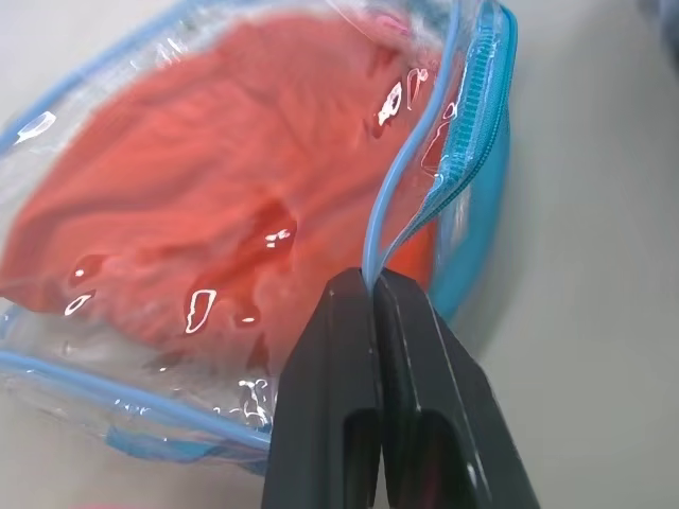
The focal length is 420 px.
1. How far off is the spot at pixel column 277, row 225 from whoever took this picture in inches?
6.0 inches
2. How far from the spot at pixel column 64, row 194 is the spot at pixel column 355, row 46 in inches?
5.4 inches
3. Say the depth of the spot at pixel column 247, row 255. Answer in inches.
5.8 inches
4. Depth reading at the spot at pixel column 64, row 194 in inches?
6.7 inches
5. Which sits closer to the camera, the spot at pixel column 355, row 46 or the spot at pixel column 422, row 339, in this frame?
The spot at pixel column 422, row 339
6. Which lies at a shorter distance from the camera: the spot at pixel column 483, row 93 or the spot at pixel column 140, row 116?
The spot at pixel column 483, row 93
